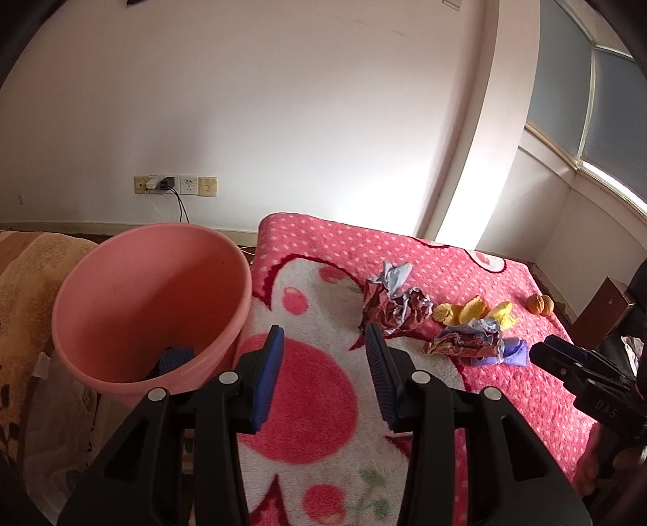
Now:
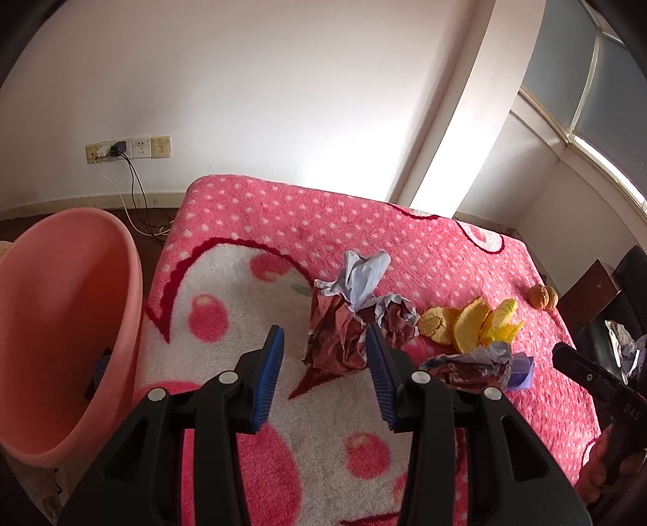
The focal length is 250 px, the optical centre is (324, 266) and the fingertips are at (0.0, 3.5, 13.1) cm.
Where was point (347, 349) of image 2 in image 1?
[387, 315]
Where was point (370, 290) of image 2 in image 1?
[399, 285]
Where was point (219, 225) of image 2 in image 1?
[295, 246]
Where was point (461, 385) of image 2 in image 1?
[463, 346]
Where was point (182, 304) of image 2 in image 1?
[278, 290]
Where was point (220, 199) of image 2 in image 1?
[292, 230]
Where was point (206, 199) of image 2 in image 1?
[283, 229]
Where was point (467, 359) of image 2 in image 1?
[467, 329]
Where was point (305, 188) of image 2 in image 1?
[351, 226]
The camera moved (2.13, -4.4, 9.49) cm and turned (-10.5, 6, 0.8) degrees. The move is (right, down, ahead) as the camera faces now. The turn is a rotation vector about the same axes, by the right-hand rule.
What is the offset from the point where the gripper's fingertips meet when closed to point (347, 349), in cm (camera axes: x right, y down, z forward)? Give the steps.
In image 1: (387, 315)
Lens distortion: small
Without the rotation = (387, 315) rotated by (10.5, -6, -0.8) degrees = (359, 267)
Shift in y = 267 - 349 = -82 px
Pixels from centre = 267 - 266 = 1 px
Depth = (focal length * move down - pixels from centre * move ahead) / shift = (250 * (-4.4) - 1 * 9.49) / (-82) = (-1100 - 9.49) / (-82) = -1109.49 / (-82) = 13.5 cm
Right of the camera ~ 1.3 cm
Down from the camera ~ 4.7 cm
From the fingertips = (right, down, depth) - fingertips = (1.3, 4.7, 13.5) - (0.0, 3.5, 13.1) = (1.3, 1.2, 0.4) cm
Between the fingers? maybe
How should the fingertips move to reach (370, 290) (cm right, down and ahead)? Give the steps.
In image 1: (399, 285)
Lens distortion: small
Without the rotation = (399, 285) rotated by (10.5, -6, -0.8) degrees = (371, 238)
Shift in y = 238 - 290 = -52 px
Pixels from centre = 238 - 266 = -28 px
Depth = (focal length * move down - pixels from centre * move ahead) / shift = (250 * (-4.4) - (-28) * 9.49) / (-52) = (-1100 - (-265.72)) / (-52) = -834.28 / (-52) = 16.0 cm
Right of the camera = (x - centre x) * depth / focal length = (370 - 324) * 16.0 / 250 = 2.9 cm
Down from the camera = (y - centre y) * depth / focal length = (290 - 266) * 16.0 / 250 = 1.5 cm
From the fingertips = (right, down, depth) - fingertips = (2.9, 1.5, 16.0) - (0.0, 3.5, 13.1) = (2.9, -2.0, 2.9) cm
Between the fingers? no
